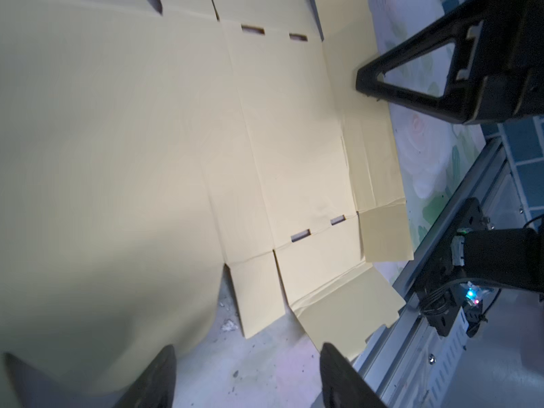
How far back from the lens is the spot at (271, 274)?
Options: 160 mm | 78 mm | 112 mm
160 mm
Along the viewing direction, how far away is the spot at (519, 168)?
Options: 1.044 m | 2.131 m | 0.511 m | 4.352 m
0.511 m
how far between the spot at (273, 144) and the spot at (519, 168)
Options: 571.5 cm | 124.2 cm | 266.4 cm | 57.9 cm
57.9 cm
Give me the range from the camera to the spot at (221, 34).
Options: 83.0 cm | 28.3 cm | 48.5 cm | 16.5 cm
16.5 cm
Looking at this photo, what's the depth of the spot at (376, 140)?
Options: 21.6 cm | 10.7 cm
21.6 cm
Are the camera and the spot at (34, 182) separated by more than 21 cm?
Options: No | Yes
No
